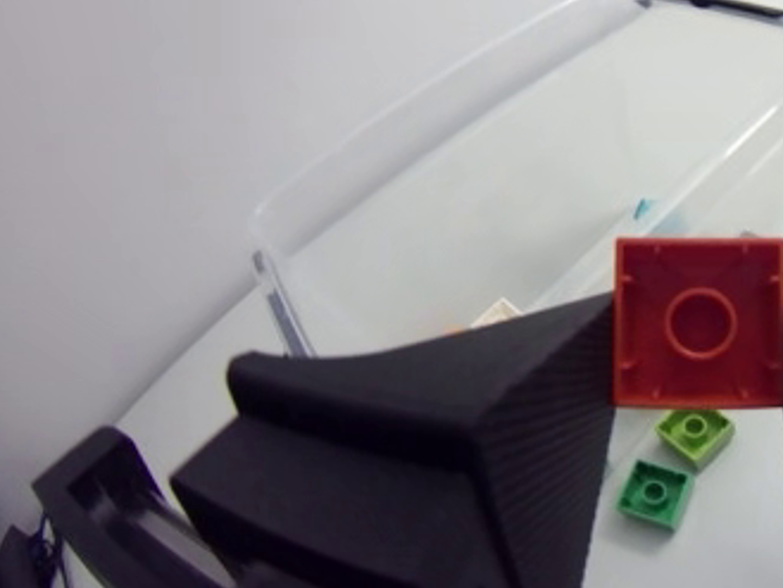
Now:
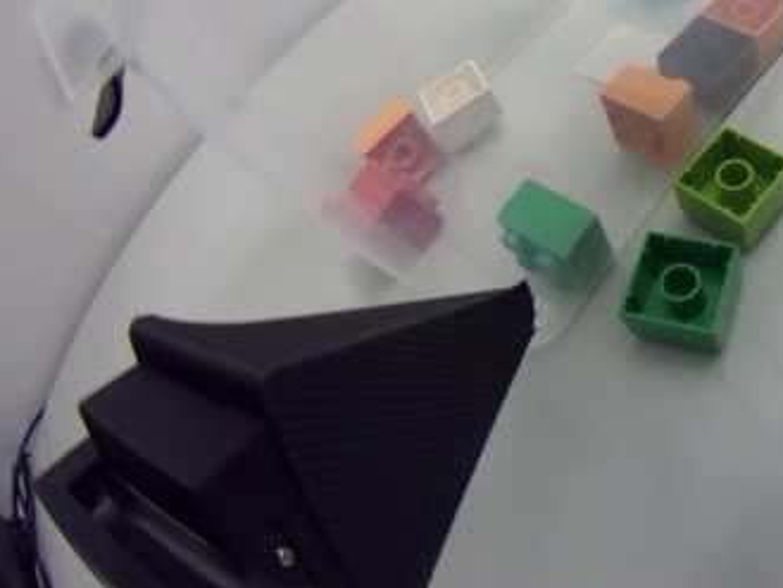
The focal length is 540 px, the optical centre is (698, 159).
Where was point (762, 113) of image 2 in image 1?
hidden
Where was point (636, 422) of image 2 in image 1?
[621, 568]
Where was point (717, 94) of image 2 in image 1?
hidden
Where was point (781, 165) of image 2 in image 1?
[725, 423]
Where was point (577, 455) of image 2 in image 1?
[583, 583]
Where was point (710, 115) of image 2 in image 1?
hidden
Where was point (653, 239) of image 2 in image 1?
[639, 464]
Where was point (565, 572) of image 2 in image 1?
out of view
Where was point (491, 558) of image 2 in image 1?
out of view
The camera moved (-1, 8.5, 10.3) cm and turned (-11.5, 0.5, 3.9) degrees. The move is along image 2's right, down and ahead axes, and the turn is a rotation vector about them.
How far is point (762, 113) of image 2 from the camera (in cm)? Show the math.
In image 1: hidden, so can't triangulate
Estimated depth: about 23.5 cm
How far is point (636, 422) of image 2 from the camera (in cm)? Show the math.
In image 1: (621, 568)
Lens distortion: too large to triangulate
Estimated depth: about 16.1 cm
